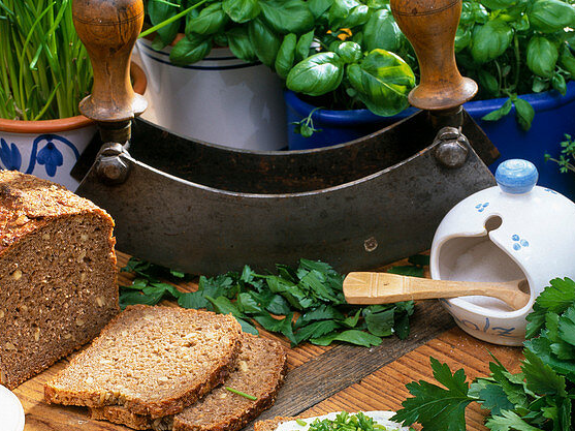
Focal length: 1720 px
distance camera to the surface at (x=574, y=233) - 1.20 m
further back: the surface at (x=14, y=112) or the whole grain bread loaf near (x=7, y=262) - The surface at (x=14, y=112)
camera range to the blue ceramic pot near (x=499, y=131) - 1.32 m
the surface at (x=21, y=363) z distance from camera - 1.21 m
